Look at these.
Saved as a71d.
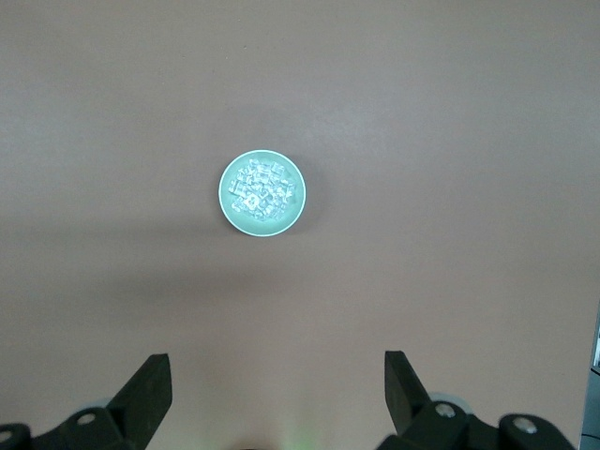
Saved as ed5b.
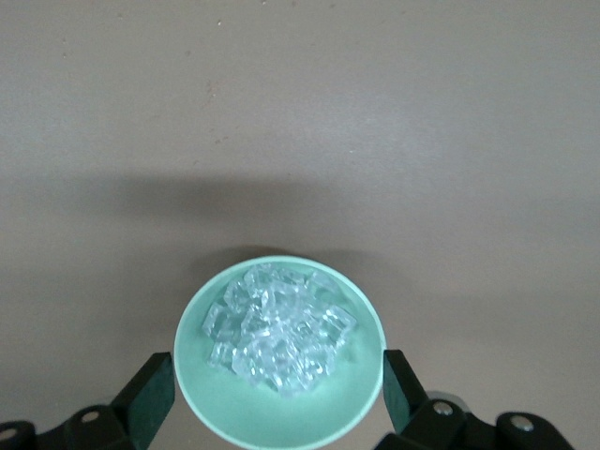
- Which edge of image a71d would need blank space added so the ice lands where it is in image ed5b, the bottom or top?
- top
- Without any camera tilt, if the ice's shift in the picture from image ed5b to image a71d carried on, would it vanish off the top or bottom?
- top
